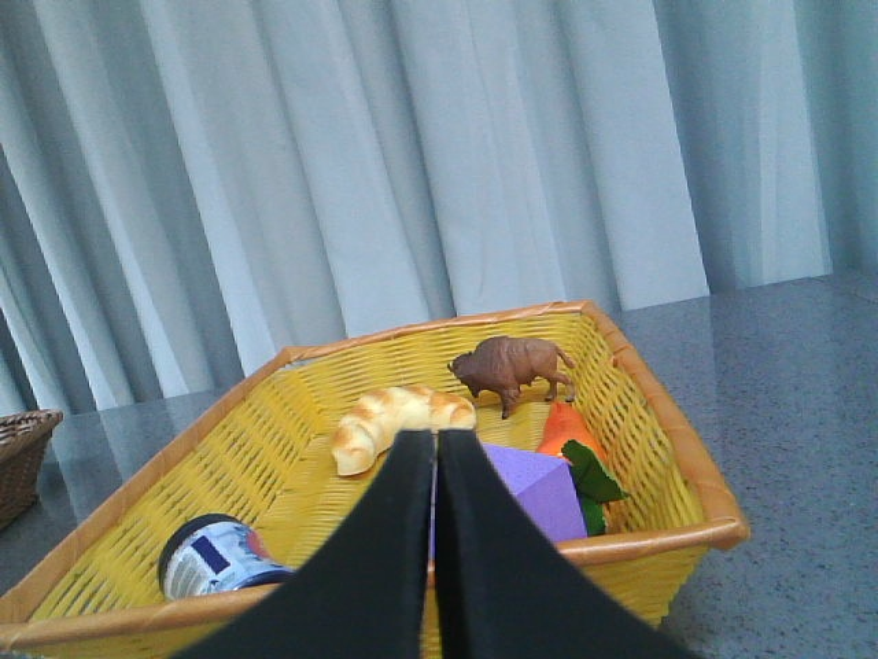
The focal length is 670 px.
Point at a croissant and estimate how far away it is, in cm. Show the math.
Pixel: (388, 411)
Edges: (333, 445), (459, 395)
Size in pixels = √((459 - 333)² + (445 - 395)²) = 136 px
Real size ≈ 10.4 cm
Distance = focal length · real size / size in pixels = 670 · 10.4 / 136 = 51.2 cm
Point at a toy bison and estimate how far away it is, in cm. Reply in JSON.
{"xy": [501, 364], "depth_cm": 50.8}
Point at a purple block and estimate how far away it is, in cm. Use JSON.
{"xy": [538, 479], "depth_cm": 28.2}
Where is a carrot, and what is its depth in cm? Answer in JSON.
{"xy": [565, 424], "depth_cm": 38.9}
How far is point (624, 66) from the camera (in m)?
0.696
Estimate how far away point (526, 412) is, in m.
0.520
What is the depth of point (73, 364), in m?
0.846
